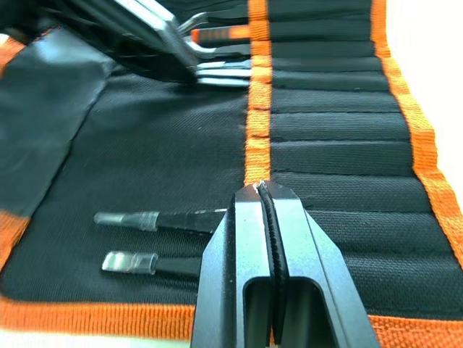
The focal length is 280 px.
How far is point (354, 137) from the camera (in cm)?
12.1
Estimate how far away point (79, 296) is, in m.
0.100
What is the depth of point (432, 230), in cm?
10.0
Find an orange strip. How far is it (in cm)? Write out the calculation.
Location: (257, 122)
Edge pixels: (249, 92), (271, 92)
Size in pixels = 271 - 249 = 22 px
True size: about 1.1 cm
Distance = focal length * true size / size in pixels = 280 * 1.1 / 22 = 14.0 cm
